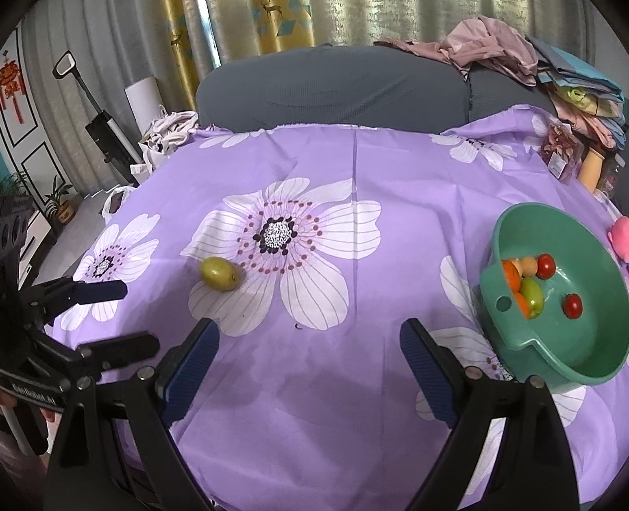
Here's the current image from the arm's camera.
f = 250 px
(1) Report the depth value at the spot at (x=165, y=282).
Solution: 25.2 centimetres
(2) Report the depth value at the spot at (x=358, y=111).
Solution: 53.3 centimetres
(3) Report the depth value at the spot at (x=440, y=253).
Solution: 22.6 centimetres
